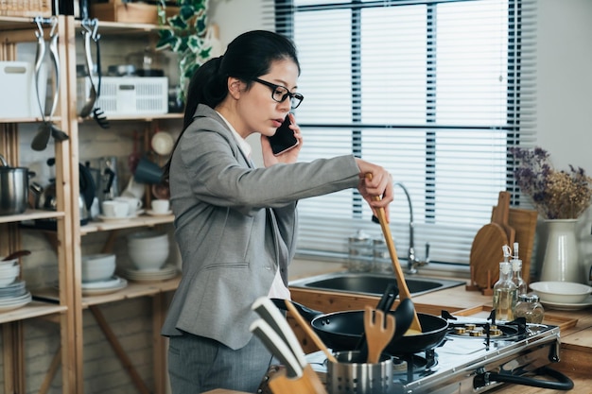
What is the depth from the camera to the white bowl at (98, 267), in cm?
415.6
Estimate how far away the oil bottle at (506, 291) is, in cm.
271.7
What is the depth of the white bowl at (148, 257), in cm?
441.0
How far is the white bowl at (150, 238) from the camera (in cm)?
443.0
